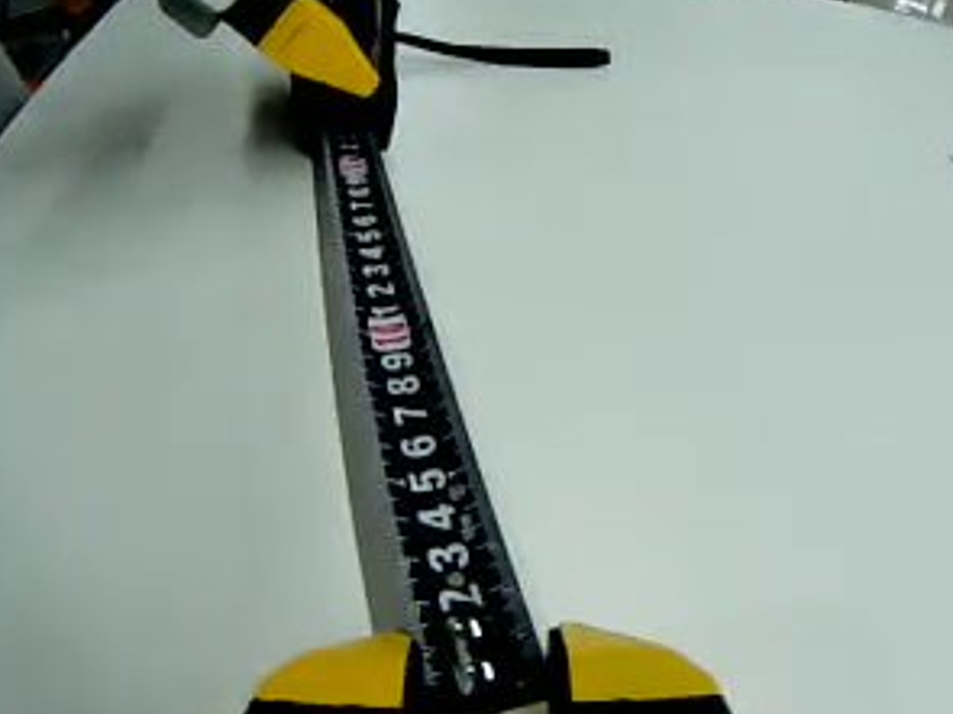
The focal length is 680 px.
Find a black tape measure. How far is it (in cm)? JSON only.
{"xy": [440, 579], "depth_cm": 12.8}
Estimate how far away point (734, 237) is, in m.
0.268
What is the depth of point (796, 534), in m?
0.162
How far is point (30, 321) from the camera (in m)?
0.197
